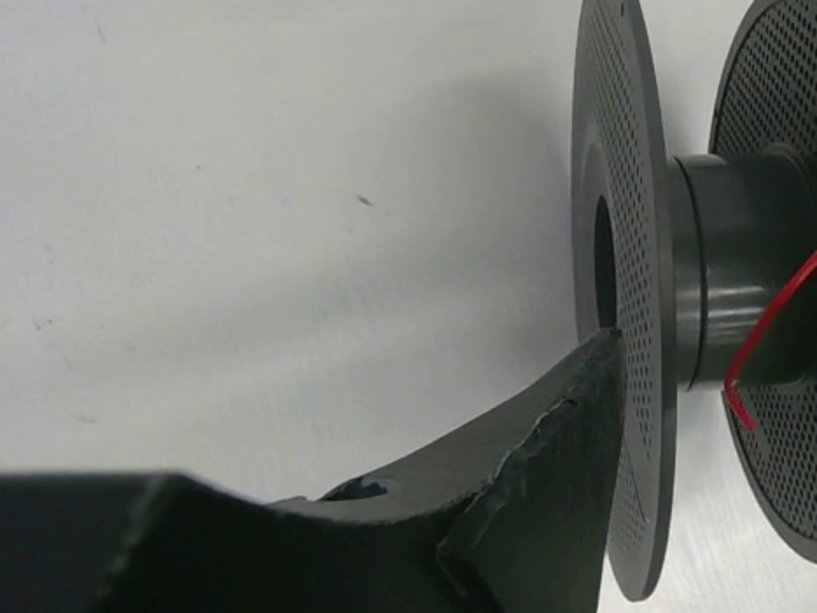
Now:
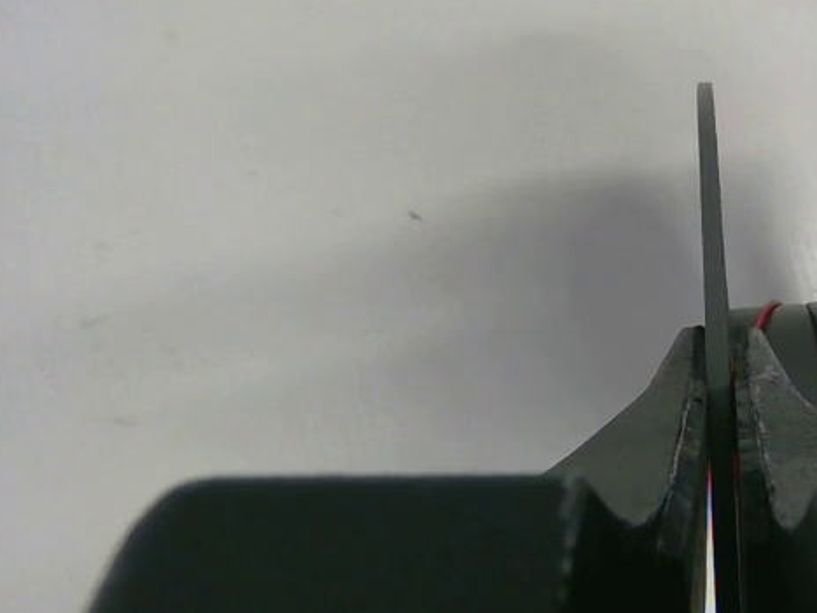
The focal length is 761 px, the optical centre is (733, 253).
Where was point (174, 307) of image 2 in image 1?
[126, 303]
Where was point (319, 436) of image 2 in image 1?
[285, 419]
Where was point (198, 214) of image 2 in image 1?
[144, 210]
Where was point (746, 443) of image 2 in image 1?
on the gripper
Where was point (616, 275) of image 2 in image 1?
[565, 245]
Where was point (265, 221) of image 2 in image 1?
[214, 213]
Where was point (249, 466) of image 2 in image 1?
[217, 453]
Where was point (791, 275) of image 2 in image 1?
hidden
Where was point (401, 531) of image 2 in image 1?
on the gripper
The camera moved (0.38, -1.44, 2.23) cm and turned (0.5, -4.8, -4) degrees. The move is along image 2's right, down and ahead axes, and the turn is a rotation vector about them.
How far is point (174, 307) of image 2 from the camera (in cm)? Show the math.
In image 1: (126, 303)
Lens distortion: small
With the camera's turn undone = (126, 303) rotated by (-0.5, 4.8, 4) degrees = (222, 269)
Disparity in x = 222 − 174 = 48 px
Pixels from centre = 222 − 733 = -511 px
Depth = (focal length × move right − pixels from centre × move ahead) ÷ disparity = (761 × 0.38 − (-511) × 2.23) ÷ 48 = (289.18 − (-1139.53)) ÷ 48 = 1428.71 ÷ 48 = 29.8 cm
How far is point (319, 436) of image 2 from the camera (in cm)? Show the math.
In image 1: (285, 419)
Lens distortion: small
With the camera's turn undone = (285, 419) rotated by (-0.5, 4.8, 4) degrees = (356, 390)
Disparity in y = 390 − 436 = -46 px
Pixels from centre = 390 − 253 = 137 px
Depth = (focal length × move down − pixels from centre × move ahead) ÷ disparity = (761 × (-1.44) − 137 × 2.23) ÷ (-46) = (-1095.84 − 305.51) ÷ (-46) = -1401.35 ÷ (-46) = 30.5 cm
